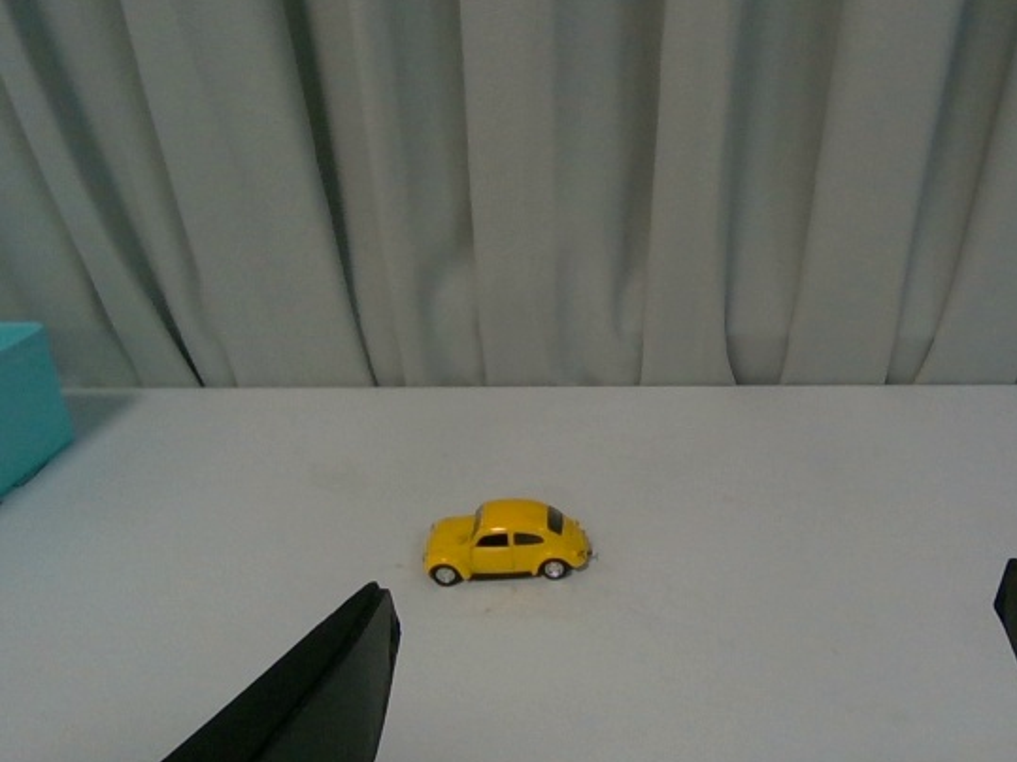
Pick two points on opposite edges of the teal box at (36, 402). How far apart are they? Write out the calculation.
Real size ~ 11.4 cm
Edge pixels: (36, 325), (36, 470)
Apparent size = 470 - 325 = 145 px
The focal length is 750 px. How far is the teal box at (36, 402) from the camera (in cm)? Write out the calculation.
Distance = focal length * real size / apparent size = 750 * 11.4 / 145 = 59.0 cm
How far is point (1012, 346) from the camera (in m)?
0.62
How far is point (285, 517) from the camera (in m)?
0.54
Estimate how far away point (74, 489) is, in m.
0.58
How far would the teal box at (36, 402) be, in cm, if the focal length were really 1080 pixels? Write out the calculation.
Distance = focal length * real size / apparent size = 1080 * 11.4 / 145 = 84.9 cm
